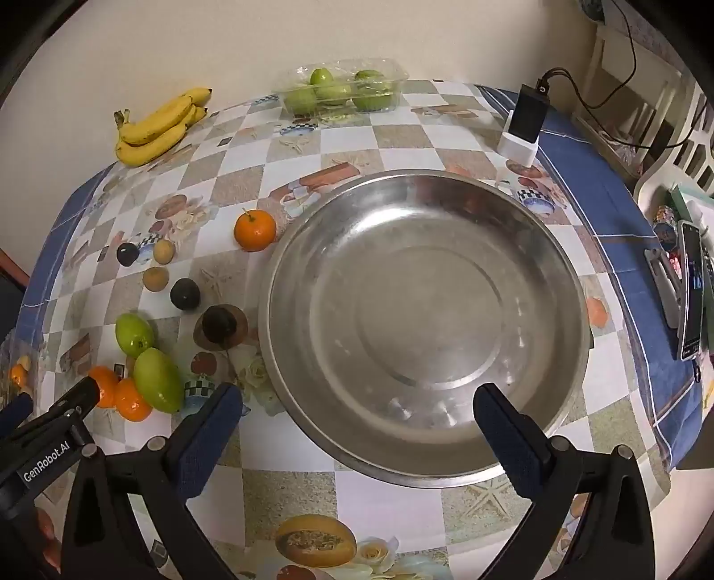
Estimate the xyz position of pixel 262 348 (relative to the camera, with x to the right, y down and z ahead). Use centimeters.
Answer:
(-5.7, 2.5, 15.8)

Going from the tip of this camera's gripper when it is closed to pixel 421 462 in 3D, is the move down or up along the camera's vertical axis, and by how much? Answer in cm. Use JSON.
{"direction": "down", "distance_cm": 5.3}

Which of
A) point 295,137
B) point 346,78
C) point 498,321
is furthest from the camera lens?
point 346,78

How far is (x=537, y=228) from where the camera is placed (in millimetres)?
183

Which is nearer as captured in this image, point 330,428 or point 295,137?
point 330,428

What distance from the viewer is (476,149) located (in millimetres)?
273

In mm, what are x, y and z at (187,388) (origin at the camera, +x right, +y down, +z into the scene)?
(-134, 65, 181)

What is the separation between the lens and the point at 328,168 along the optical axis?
0.266 metres

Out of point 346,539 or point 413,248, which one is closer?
point 346,539

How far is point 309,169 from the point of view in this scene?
268 millimetres

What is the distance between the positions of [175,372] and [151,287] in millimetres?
96

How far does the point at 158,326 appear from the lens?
206mm

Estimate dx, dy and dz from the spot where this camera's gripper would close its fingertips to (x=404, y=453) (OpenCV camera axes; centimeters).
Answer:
(2.8, 5.1, 1.5)

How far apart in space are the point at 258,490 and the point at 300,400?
81 mm

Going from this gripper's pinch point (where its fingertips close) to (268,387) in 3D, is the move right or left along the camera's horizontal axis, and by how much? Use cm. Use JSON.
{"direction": "left", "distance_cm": 6.3}

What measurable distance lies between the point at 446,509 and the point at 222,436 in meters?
0.144

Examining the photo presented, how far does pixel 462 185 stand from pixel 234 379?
243 millimetres

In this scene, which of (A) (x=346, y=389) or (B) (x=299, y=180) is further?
(B) (x=299, y=180)

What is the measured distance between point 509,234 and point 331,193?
0.508 feet

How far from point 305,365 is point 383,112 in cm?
35.2

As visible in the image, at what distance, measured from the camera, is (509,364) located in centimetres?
17.3

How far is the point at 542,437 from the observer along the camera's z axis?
6.0 centimetres

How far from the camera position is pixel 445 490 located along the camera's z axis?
0.140m

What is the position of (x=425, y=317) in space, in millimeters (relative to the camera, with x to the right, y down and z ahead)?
(51, 8, 194)

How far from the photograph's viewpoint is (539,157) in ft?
0.885

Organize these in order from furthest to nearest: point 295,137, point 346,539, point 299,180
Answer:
1. point 295,137
2. point 299,180
3. point 346,539

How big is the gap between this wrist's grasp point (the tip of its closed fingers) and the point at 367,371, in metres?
0.052
